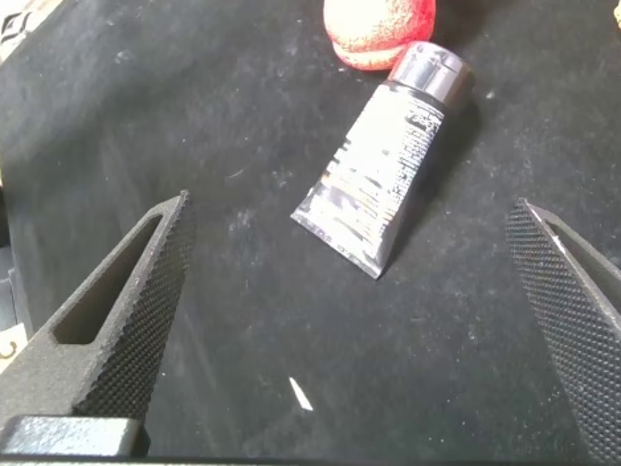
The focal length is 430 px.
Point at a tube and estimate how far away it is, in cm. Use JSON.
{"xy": [382, 175], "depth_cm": 24.5}
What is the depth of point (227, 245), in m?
0.311
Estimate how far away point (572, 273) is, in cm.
9.3
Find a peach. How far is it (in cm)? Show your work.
Location: (380, 20)
Opposite edges: (326, 30), (433, 30)
Apparent size = 433 - 326 = 107 px
Real size ≈ 6.8 cm
Depth = focal length × real size / apparent size = 430 × 6.8 / 107 = 27.3 cm
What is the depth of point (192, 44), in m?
0.433
